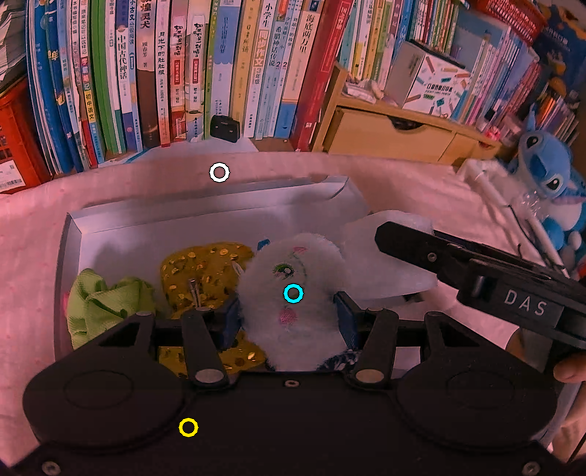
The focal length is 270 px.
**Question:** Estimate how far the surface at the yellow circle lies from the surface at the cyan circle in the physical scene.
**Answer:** roughly 9.8 centimeters

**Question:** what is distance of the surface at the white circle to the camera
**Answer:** Somewhere near 30.8 centimeters.

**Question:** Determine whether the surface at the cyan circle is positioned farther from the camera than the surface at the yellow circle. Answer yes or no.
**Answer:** Yes

